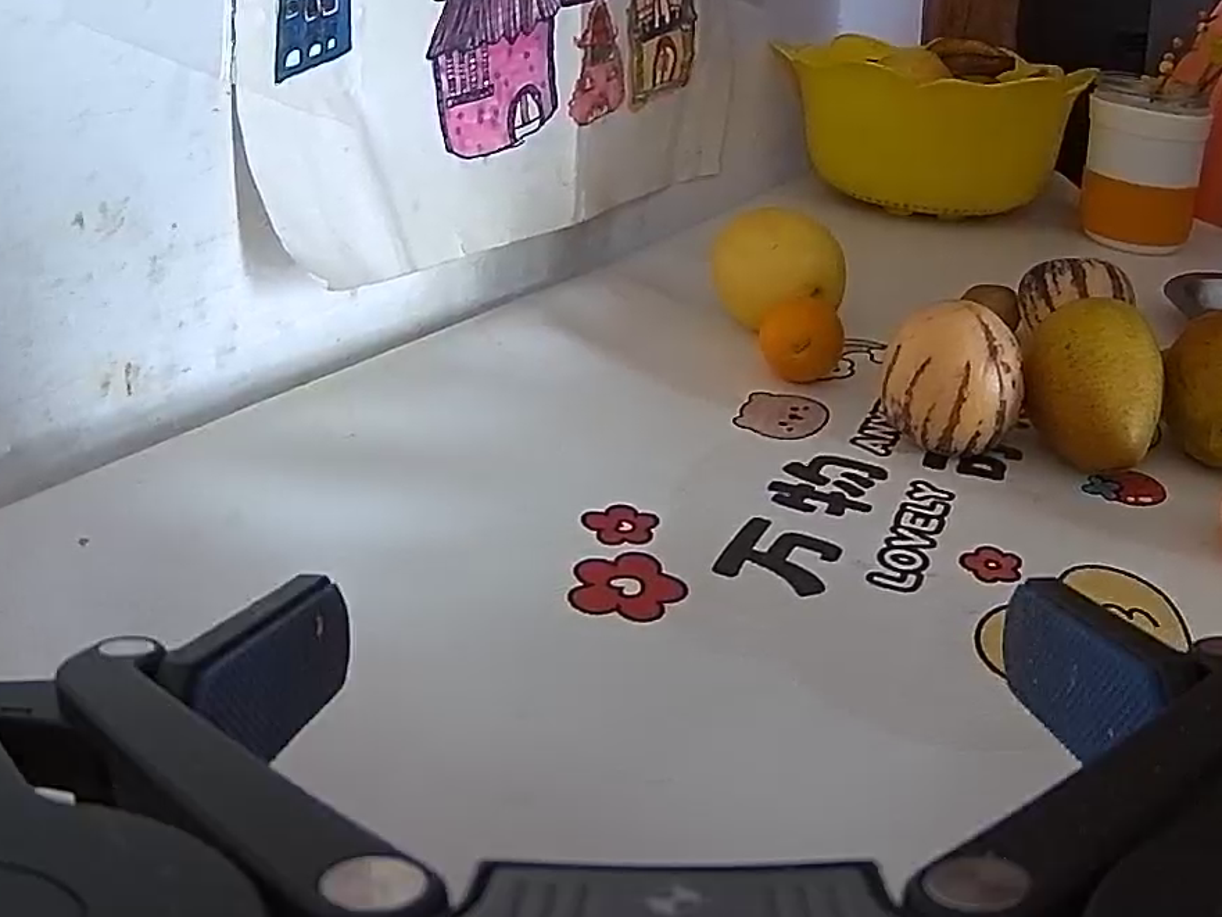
A list of the two items meant to run from left to right was accidentally written right to left. Which item heads that mistaken list, the yellow round fruit at column 771, row 254 or the striped melon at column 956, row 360? the striped melon
Would a small pan to the left move the striped melon closer to the edge of the picture? yes
